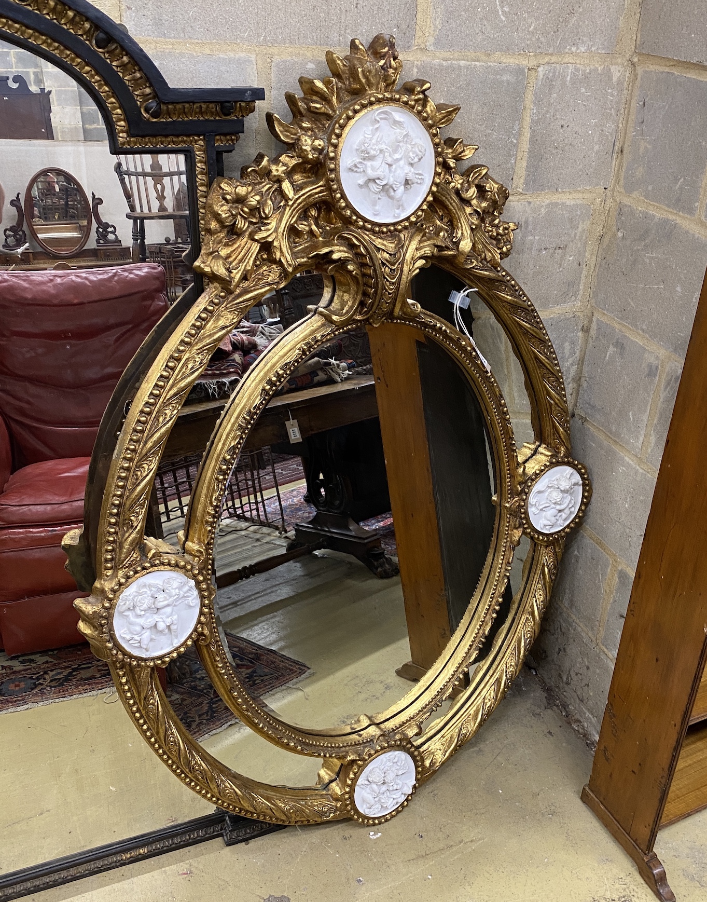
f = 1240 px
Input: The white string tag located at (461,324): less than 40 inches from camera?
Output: no
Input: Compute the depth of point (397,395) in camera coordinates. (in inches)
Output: approximately 89.2 inches
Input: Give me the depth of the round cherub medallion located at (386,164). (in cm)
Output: approximately 196.4 centimetres
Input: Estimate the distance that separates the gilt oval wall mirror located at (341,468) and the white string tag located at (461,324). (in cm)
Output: approximately 34.6 centimetres
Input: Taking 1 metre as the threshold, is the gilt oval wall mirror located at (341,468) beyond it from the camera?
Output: yes
